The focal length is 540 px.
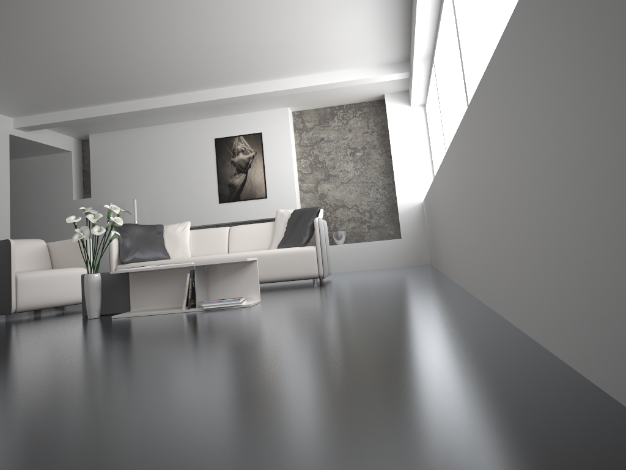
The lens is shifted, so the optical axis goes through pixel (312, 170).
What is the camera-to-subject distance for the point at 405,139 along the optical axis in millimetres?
7761

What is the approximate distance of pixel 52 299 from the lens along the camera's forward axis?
15.2ft

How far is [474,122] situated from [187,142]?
6.62 meters

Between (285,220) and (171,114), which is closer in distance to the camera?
(285,220)

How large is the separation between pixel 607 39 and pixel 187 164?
7799 mm

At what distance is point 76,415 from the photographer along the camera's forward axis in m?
1.22

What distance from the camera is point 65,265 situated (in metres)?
5.16

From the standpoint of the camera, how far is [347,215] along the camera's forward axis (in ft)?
26.3

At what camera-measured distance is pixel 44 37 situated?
16.3 feet

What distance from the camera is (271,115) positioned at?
320 inches

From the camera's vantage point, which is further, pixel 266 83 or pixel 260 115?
pixel 260 115

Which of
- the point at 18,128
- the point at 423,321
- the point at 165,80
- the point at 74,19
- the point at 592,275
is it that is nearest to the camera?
the point at 592,275

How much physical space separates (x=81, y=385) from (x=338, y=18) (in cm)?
427

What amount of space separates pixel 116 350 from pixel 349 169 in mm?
6137

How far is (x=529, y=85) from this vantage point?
1.31 meters

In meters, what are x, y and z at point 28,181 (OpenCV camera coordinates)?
(-4.58, 0.18, 8.66)

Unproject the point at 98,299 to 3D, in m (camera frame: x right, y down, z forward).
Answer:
(-1.52, 0.91, 3.81)

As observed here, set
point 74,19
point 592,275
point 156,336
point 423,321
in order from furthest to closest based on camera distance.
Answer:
point 74,19 > point 156,336 > point 423,321 > point 592,275

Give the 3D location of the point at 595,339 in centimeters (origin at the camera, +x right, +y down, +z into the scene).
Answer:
(55, 33, 105)

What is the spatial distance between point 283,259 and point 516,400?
14.6 feet

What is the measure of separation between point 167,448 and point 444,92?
203 inches

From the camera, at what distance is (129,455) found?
928 millimetres

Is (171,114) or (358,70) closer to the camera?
(358,70)
